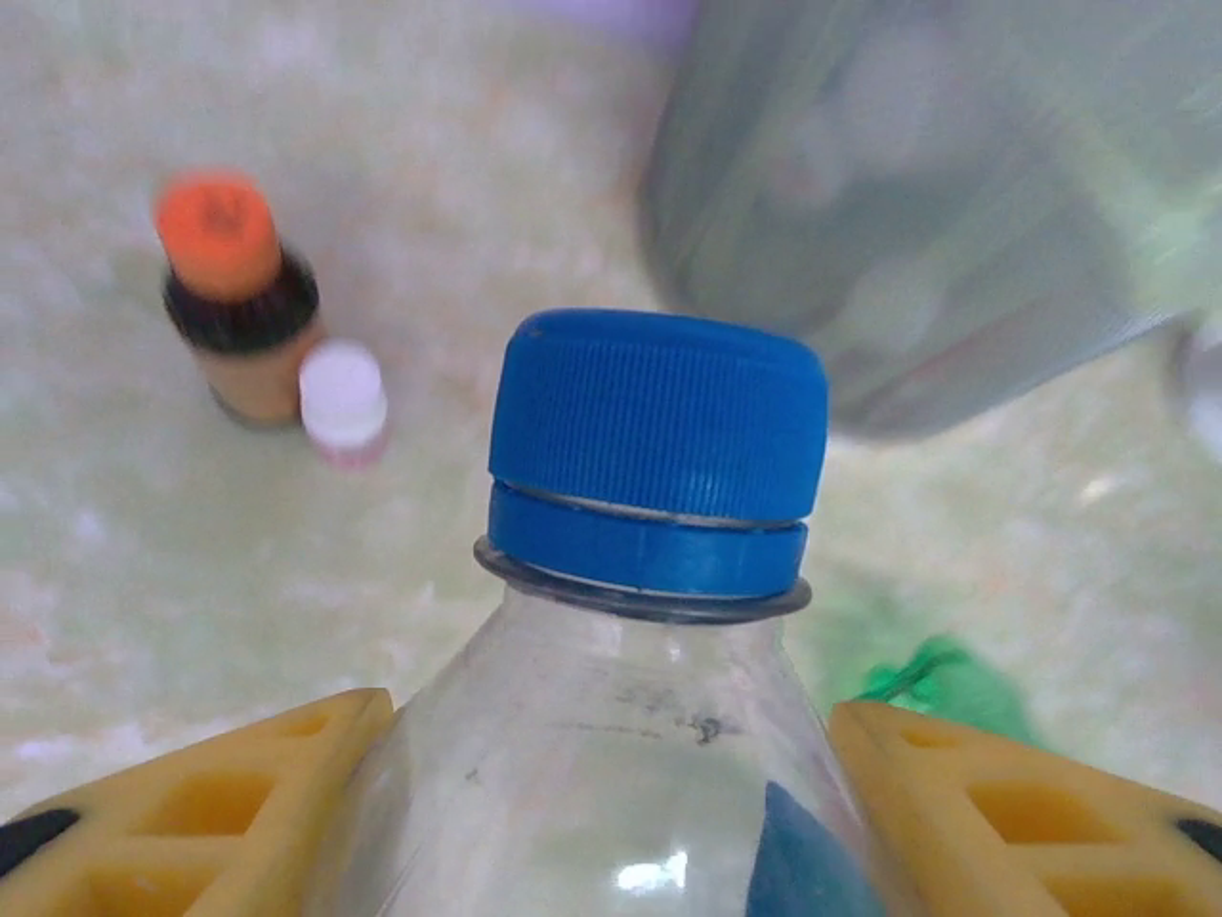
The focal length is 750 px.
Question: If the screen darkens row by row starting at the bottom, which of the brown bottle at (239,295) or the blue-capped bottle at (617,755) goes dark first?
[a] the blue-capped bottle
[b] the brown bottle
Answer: a

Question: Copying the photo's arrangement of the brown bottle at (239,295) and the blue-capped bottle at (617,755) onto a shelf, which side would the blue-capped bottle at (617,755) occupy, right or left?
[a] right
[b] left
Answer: a

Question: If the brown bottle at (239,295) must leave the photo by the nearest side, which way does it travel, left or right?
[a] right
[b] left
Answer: b

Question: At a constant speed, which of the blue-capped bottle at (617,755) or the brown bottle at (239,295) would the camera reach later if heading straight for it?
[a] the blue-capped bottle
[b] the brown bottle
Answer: b

